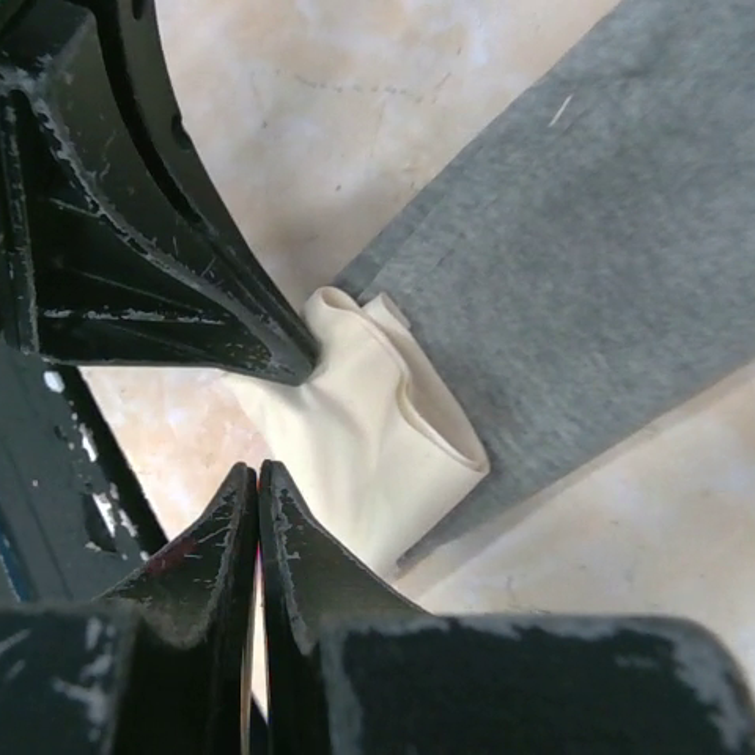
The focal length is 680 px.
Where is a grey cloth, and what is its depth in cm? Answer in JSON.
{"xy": [633, 235], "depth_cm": 18.0}
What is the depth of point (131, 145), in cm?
14.5
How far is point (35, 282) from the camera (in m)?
0.163
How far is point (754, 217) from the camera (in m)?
0.167
